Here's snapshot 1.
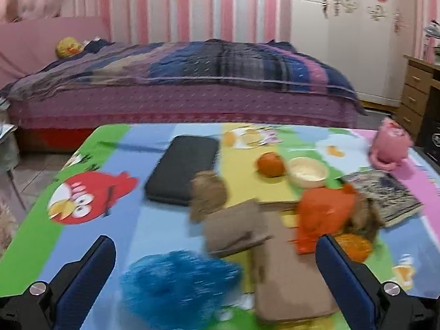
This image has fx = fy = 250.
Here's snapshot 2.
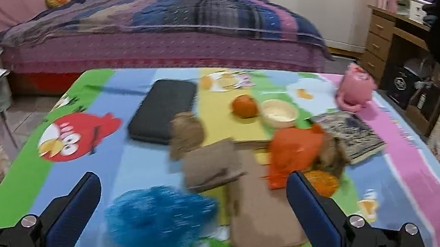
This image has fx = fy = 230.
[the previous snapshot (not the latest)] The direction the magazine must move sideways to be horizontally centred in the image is left.
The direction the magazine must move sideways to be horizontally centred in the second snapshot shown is left.
